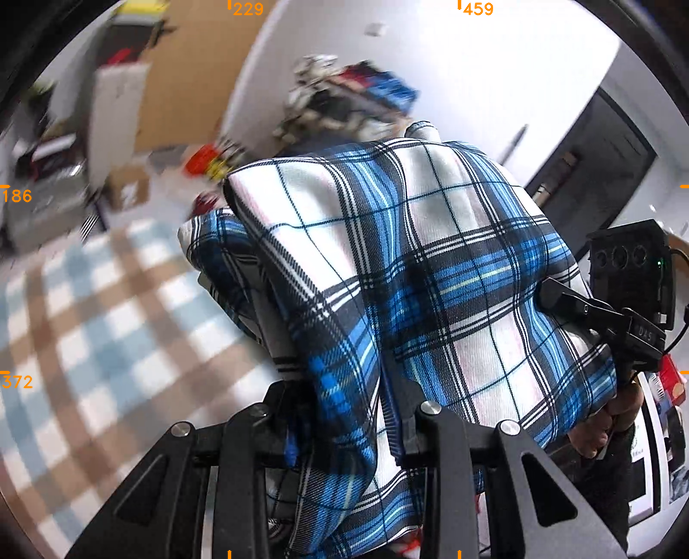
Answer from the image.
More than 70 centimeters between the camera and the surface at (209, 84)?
yes
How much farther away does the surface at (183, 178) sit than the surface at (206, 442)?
By about 123 centimeters.
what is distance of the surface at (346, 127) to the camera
106 centimeters from the camera.
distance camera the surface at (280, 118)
The camera is 149 centimeters from the surface at (280, 118).
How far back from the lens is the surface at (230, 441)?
Depth: 7 centimeters.
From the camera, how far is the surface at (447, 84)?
It's 92 centimeters away.
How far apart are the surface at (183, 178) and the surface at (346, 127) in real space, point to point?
About 103 centimeters, straight-line.
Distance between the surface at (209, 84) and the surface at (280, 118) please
It comes to 67 centimeters.
